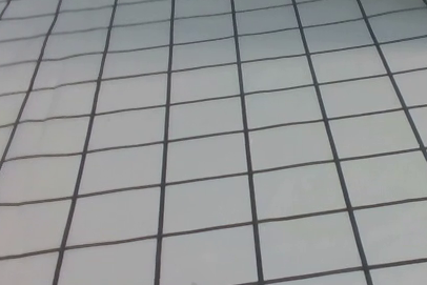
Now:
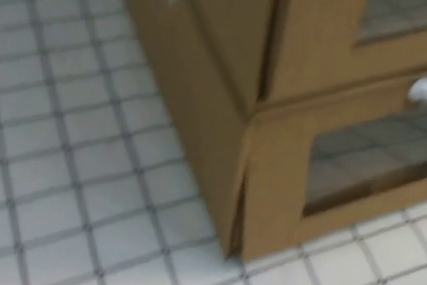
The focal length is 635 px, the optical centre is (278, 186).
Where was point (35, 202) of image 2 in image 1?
[316, 4]
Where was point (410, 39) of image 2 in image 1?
out of view
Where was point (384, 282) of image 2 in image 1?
out of view
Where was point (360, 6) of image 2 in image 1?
out of view
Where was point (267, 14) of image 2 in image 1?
out of view
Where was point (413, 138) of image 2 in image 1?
out of view
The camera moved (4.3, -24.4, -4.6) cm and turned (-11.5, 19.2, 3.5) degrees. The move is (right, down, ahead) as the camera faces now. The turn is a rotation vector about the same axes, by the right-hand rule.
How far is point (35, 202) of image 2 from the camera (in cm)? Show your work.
In image 1: (316, 4)
Lens distortion: small
With the camera's turn undone = (316, 4) rotated by (11.5, -19.2, -3.5) degrees = (74, -152)
Shift in y = -152 - 202 = -354 px
Pixels from centre = -152 - 186 = -338 px
Depth = (focal length * move down - pixels from centre * move ahead) / shift = (635 * (-24.4) - (-338) * (-4.6)) / (-354) = (-15494 - 1554.8) / (-354) = -17048.8 / (-354) = 48.2 cm
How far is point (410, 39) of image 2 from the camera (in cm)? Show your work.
In image 1: out of view, so can't triangulate
Depth ≈ 36.4 cm
